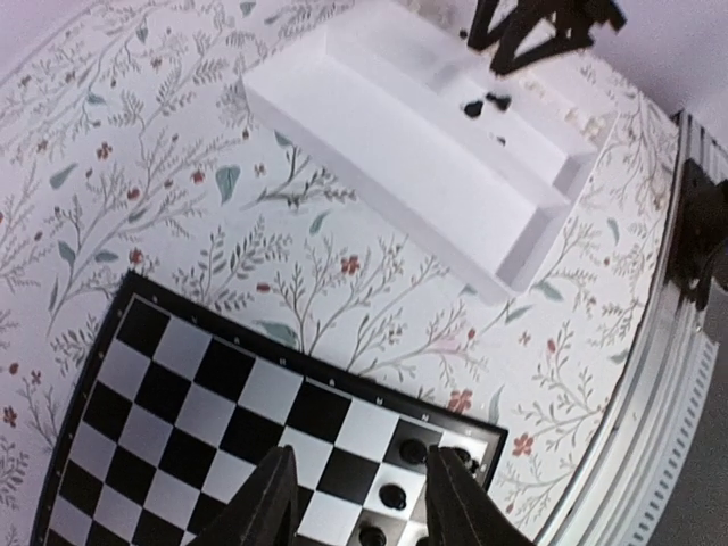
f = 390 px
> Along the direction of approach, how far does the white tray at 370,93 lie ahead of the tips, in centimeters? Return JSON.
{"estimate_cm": 29.1}
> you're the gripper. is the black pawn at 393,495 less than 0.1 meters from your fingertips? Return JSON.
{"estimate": false}
